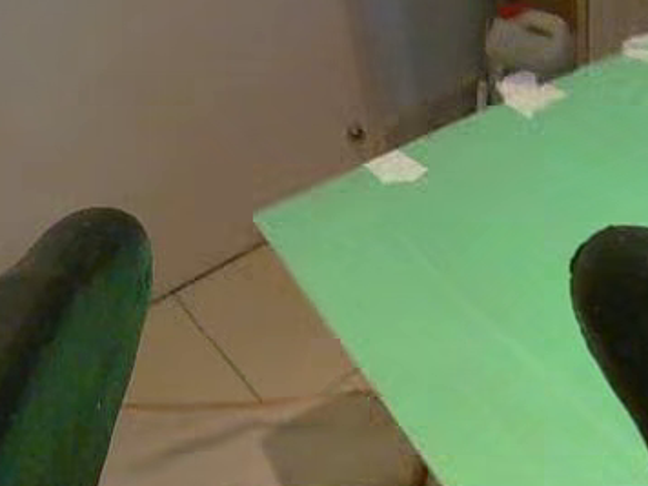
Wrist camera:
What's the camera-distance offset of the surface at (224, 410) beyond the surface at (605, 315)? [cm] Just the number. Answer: 95.5
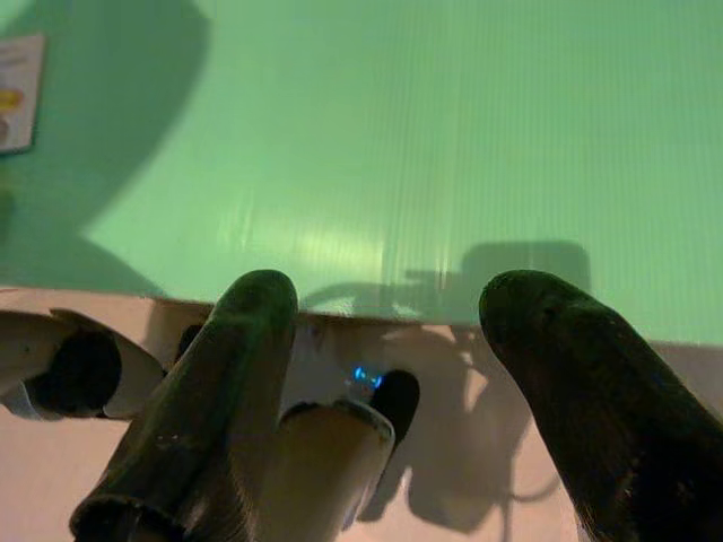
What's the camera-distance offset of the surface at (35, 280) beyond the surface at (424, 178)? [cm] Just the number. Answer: 3.1
